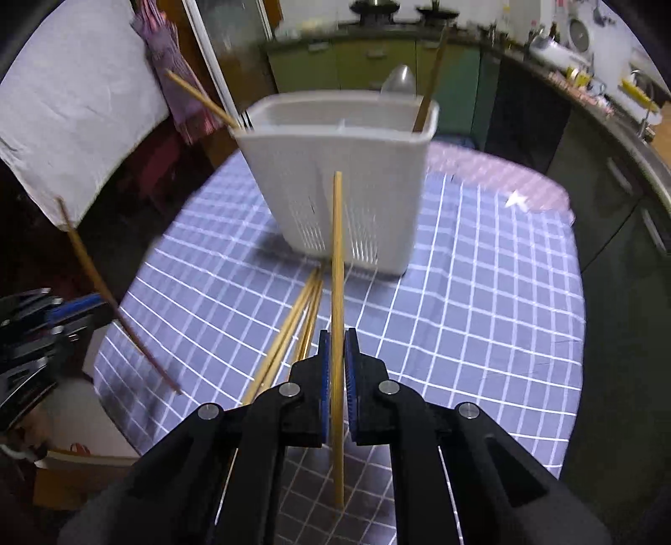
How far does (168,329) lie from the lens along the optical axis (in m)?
0.27

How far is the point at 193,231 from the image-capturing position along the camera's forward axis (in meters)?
0.35

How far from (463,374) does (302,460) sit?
162 mm

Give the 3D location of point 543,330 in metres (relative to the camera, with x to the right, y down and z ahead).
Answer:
(0.221, 0.056, 0.200)

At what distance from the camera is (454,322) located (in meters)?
0.23

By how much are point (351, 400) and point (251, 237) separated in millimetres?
282

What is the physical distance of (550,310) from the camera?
0.21 metres

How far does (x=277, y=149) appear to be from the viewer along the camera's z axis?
0.16 m

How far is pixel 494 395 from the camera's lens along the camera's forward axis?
0.600ft

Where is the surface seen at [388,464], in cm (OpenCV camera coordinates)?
(4.7, 15.7, 17.2)

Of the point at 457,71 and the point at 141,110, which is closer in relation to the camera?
the point at 141,110

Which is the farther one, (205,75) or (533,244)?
(205,75)

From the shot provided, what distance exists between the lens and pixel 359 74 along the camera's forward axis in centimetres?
121.7

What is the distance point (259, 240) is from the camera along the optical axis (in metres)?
0.32

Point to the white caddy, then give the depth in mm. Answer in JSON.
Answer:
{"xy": [297, 171], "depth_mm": 177}

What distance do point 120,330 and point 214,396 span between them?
0.21 metres

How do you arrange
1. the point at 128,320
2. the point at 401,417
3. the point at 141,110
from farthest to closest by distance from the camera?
the point at 141,110 → the point at 128,320 → the point at 401,417

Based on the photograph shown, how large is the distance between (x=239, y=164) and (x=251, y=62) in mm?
1193
